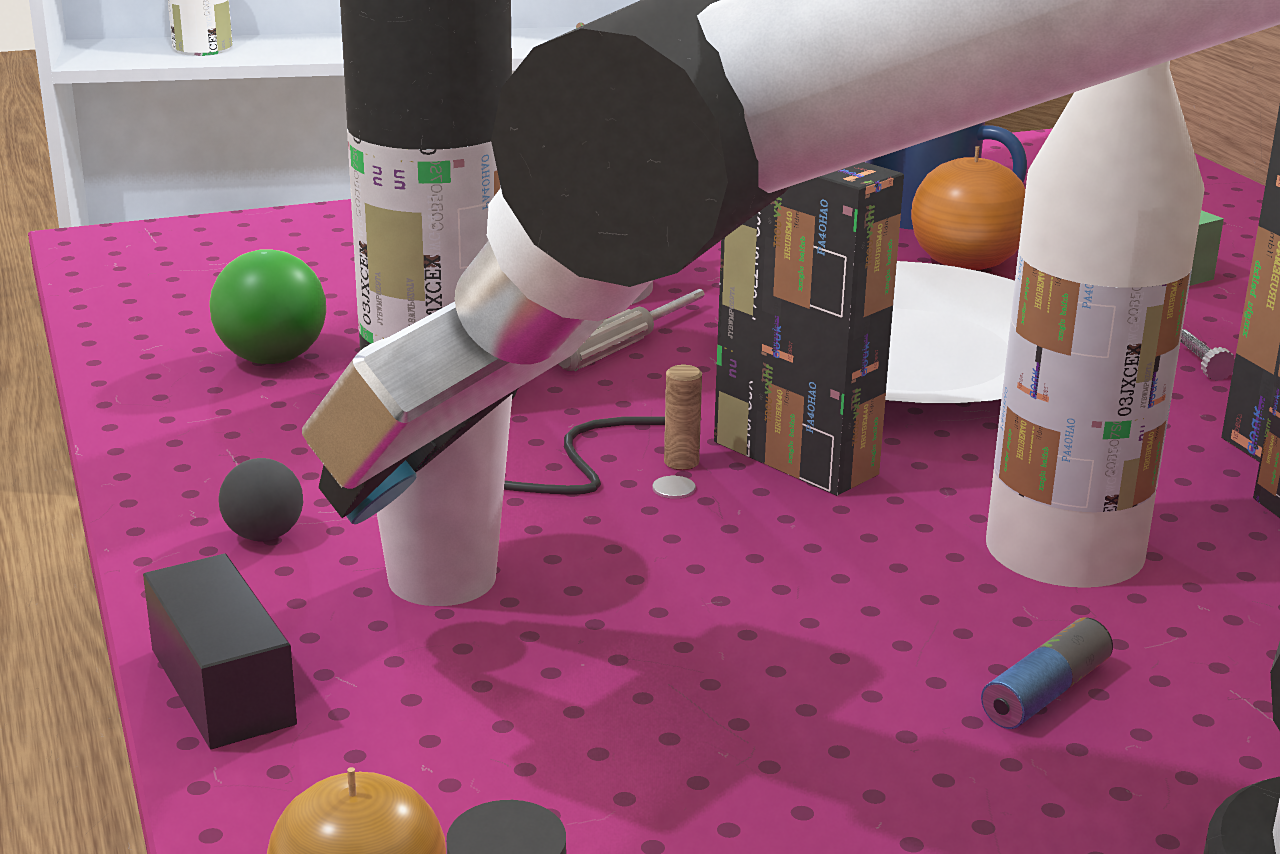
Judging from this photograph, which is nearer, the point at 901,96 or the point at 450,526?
the point at 901,96

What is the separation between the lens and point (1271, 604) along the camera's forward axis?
2.709 feet

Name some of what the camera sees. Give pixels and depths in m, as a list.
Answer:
- bolt (1211, 359): 1.044 m
- ball (260, 499): 0.840 m

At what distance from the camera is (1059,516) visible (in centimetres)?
82.3

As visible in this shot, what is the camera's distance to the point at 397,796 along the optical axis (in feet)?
1.978

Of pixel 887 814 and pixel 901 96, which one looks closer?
pixel 901 96

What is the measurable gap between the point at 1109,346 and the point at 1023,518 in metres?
0.097

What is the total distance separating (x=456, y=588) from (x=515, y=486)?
11.2 centimetres

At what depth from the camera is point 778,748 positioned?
2.361 feet

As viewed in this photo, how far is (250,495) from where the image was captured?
0.840 metres

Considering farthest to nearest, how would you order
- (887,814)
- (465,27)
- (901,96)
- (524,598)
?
(465,27)
(524,598)
(887,814)
(901,96)

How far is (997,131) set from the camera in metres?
1.258

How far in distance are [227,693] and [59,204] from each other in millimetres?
1937

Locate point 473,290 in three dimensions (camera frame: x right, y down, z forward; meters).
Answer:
(-0.058, -0.047, 0.622)

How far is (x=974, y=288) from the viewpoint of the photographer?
1.141 metres

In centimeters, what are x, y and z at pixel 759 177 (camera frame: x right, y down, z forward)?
(3.6, -7.5, 53.7)

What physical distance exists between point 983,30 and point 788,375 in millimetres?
429

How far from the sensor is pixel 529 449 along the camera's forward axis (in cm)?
95.7
